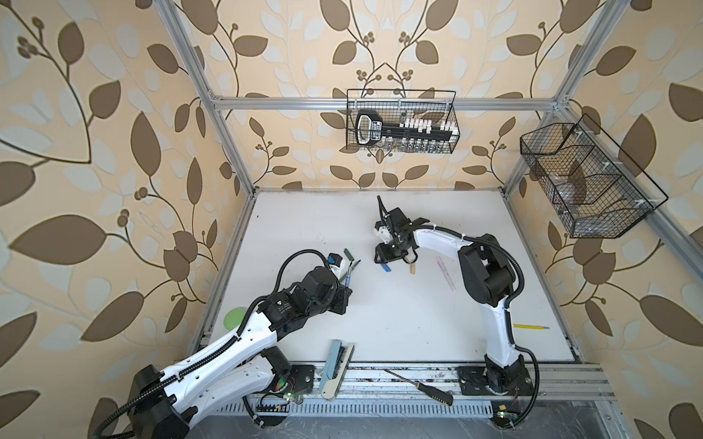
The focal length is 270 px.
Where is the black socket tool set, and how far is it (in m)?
(370, 128), 0.848 m
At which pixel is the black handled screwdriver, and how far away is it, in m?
(446, 398), 0.702 m
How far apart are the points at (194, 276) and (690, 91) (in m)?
1.356
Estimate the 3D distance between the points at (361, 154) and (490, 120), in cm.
50.4
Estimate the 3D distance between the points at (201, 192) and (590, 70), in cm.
129.3
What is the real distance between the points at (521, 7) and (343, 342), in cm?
107.7
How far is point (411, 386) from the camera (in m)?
0.740
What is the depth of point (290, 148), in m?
1.093
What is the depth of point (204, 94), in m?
0.897
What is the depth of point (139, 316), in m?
0.663
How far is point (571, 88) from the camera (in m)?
0.870
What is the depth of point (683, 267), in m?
0.551
